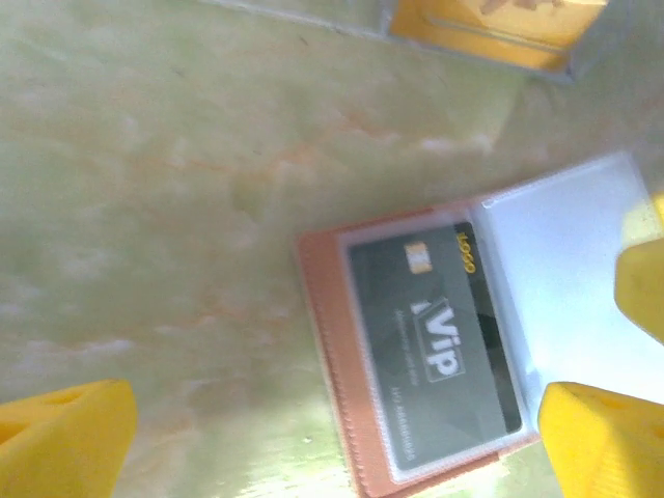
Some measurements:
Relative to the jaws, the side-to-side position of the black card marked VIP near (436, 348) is 0.038 m right.
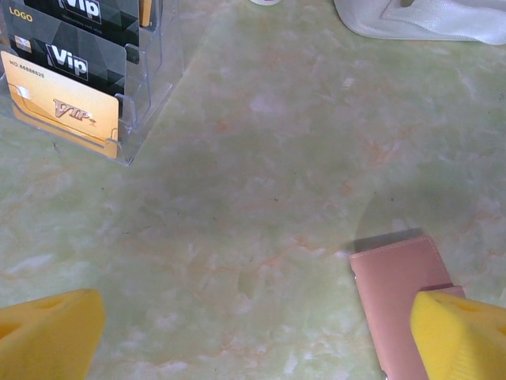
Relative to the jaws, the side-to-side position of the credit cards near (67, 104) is 0.138 m left.
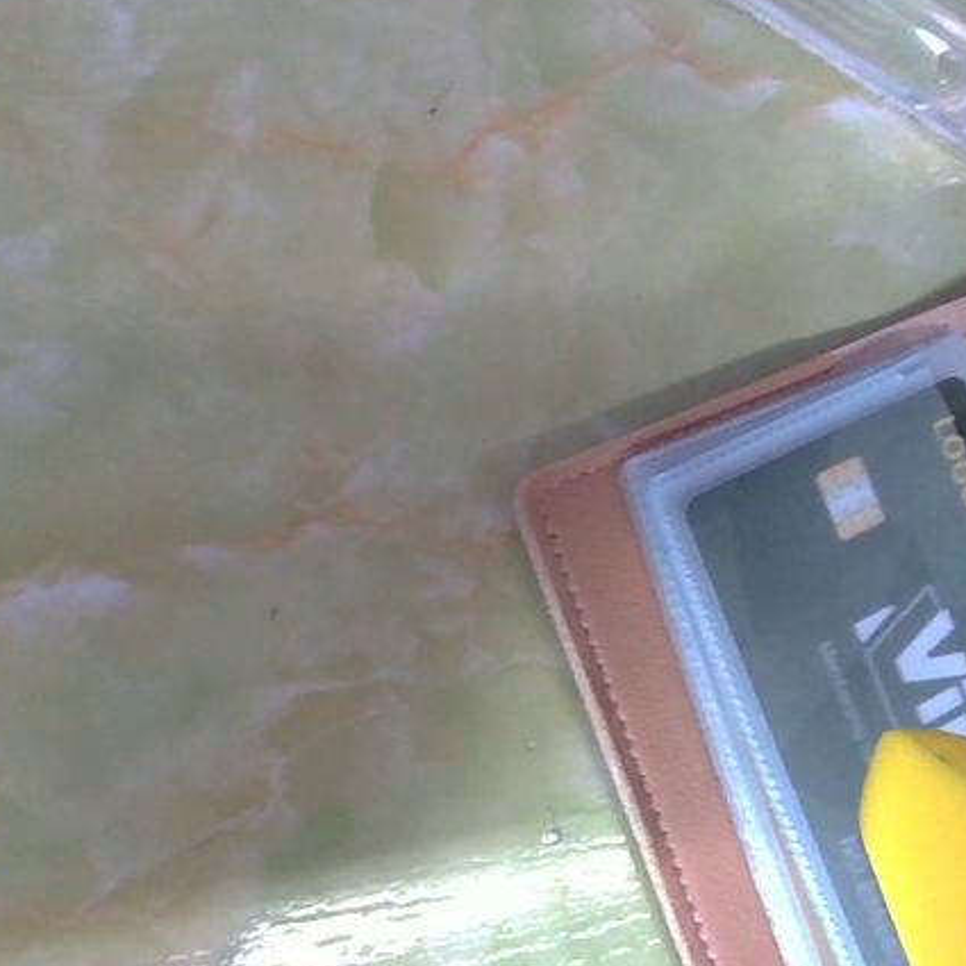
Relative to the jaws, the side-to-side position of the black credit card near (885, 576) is 0.071 m right.
